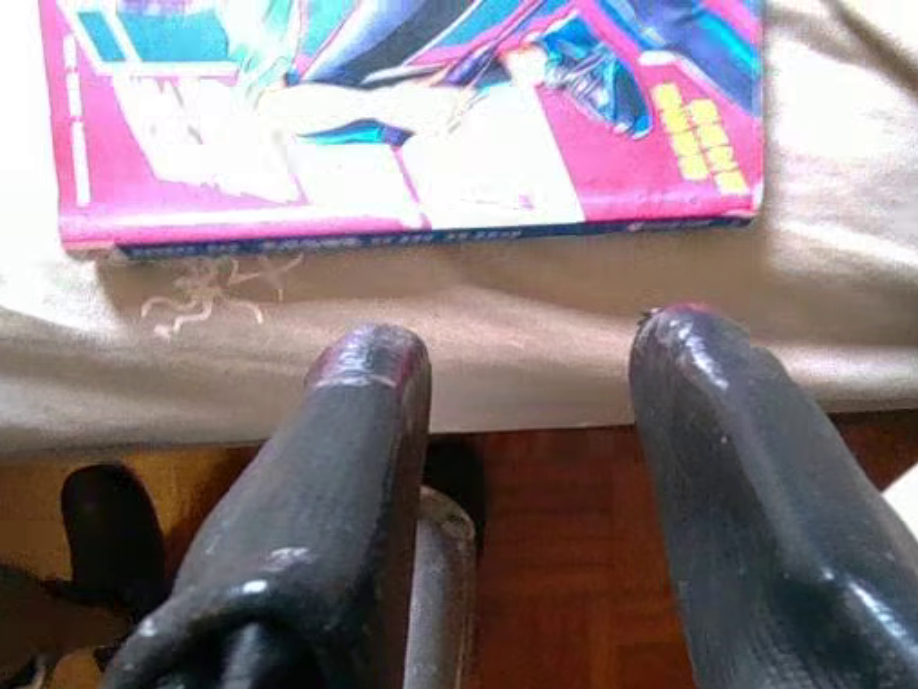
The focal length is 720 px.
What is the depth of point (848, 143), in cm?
21.2
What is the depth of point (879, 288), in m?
0.22
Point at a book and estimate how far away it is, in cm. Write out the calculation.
Pixel: (409, 107)
Edge pixels: (51, 127), (761, 127)
Size in pixels = 761 − 51 = 710 px
True size ≈ 21.1 cm
Distance from the camera = focal length × true size ÷ size in pixels = 720 × 21.1 ÷ 710 = 21.4 cm
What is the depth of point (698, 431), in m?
0.07
